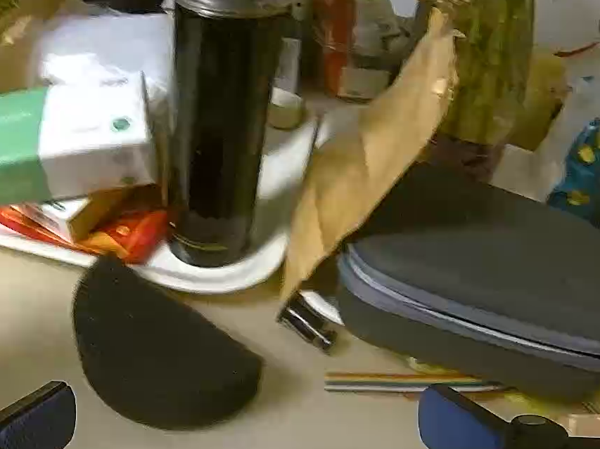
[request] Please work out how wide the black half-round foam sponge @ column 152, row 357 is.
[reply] 7.6 cm
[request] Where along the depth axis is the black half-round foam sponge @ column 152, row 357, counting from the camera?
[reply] 29.1 cm
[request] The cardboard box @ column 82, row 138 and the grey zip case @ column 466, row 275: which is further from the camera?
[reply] the cardboard box
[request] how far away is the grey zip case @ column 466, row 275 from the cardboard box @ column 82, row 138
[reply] 26.0 cm
